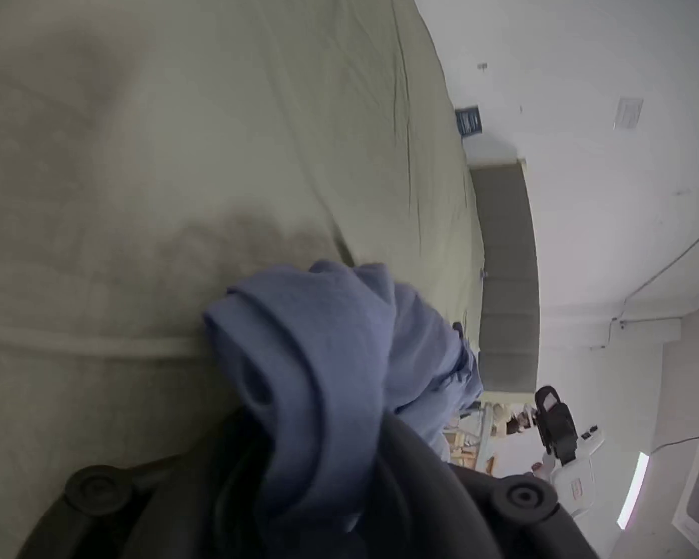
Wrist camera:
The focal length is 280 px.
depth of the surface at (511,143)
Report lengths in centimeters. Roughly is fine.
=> I'd estimate 126cm.
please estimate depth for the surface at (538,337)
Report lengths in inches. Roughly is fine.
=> Somewhere near 40in.
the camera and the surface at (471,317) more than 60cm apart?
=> Yes.
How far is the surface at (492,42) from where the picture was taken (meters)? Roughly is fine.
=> That's 0.75m.
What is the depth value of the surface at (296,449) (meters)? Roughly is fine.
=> Depth: 0.07m.
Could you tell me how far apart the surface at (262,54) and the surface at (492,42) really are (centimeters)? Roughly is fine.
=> About 120cm.
